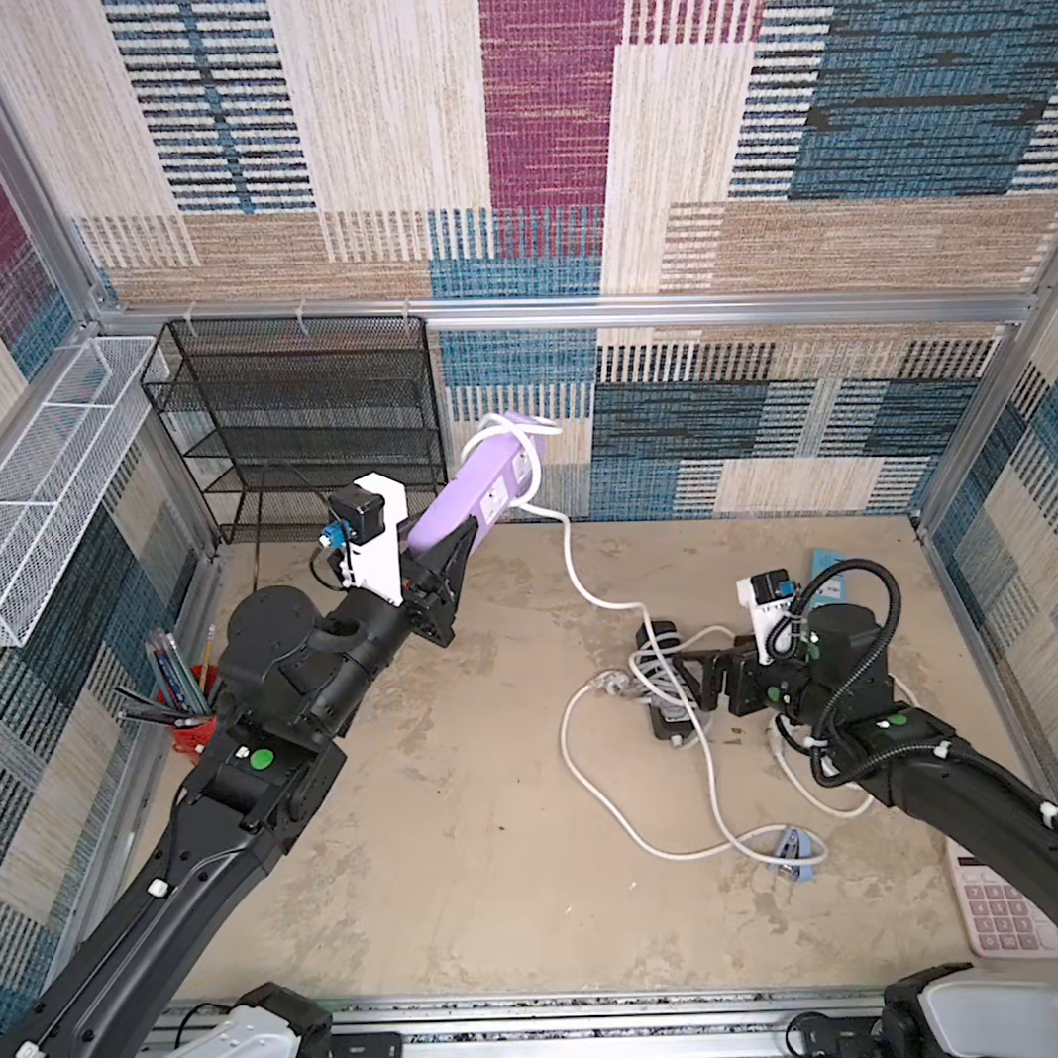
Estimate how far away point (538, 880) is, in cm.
87.9
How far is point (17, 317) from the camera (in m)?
0.829
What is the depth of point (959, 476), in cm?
117.4
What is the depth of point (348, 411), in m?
1.101
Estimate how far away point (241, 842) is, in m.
0.473
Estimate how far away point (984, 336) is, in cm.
102.0
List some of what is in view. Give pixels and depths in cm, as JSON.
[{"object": "blue binder clip", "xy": [793, 852], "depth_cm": 87.0}, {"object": "black wire shelf rack", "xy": [257, 405], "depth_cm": 108.4}, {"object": "pens in red cup", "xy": [181, 689], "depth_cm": 91.4}]
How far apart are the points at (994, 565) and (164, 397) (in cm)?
115.3
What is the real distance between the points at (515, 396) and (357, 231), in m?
0.306
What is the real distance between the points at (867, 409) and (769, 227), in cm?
34.5
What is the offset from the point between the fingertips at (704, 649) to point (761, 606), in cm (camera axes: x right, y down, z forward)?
3.6, -5.0, -9.8
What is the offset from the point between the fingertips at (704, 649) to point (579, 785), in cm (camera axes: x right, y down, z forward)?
-14.2, 17.2, 6.5
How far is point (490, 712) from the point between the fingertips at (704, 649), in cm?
31.6
